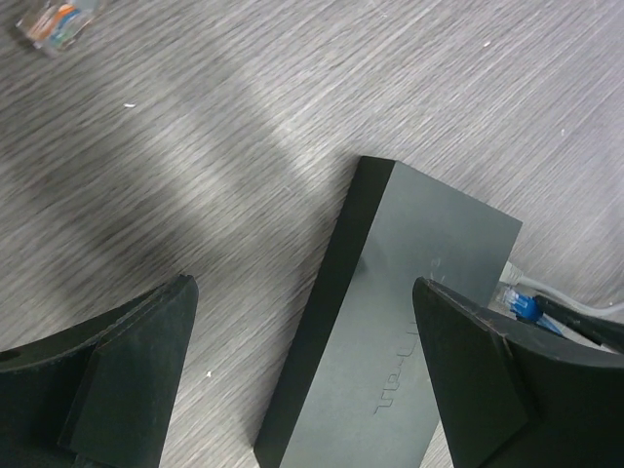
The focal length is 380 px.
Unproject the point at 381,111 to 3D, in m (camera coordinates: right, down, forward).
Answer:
(0.032, -0.057, 0.176)

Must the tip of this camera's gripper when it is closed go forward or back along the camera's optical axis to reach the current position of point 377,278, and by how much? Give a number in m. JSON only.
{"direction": "forward", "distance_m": 0.019}

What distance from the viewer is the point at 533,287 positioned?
270 mm

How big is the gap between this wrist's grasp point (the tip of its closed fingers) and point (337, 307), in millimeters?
24

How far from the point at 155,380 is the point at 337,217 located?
0.10 metres

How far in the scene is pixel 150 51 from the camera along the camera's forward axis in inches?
5.04

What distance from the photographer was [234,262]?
162mm

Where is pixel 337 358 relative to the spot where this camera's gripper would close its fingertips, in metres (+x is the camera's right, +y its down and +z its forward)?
(0.014, 0.036, 0.020)

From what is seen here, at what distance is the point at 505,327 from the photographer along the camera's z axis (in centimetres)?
9.1

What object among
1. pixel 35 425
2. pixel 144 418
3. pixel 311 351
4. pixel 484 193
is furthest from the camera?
pixel 484 193

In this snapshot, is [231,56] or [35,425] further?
[231,56]

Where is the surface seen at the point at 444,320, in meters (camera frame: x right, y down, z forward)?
(0.039, 0.025, 0.115)

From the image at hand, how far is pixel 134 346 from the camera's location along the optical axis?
0.314 feet

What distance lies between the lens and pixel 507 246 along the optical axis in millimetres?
206

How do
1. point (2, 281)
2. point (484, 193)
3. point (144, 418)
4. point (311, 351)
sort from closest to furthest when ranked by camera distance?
point (144, 418) < point (2, 281) < point (311, 351) < point (484, 193)

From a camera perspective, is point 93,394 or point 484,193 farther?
point 484,193

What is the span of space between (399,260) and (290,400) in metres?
0.08

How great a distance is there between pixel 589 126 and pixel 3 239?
32.3 centimetres

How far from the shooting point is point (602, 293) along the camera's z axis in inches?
12.80

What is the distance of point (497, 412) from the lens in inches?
3.26

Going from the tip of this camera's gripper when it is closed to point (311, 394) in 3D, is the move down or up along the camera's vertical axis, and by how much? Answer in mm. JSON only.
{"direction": "down", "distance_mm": 52}

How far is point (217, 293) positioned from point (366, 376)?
0.08 m

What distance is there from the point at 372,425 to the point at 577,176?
217 millimetres

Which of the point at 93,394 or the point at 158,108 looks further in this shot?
the point at 158,108

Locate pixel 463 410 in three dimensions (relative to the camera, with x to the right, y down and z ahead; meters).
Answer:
(0.040, 0.047, 0.101)

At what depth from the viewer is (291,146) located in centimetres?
16.0

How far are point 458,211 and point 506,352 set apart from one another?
0.364 ft
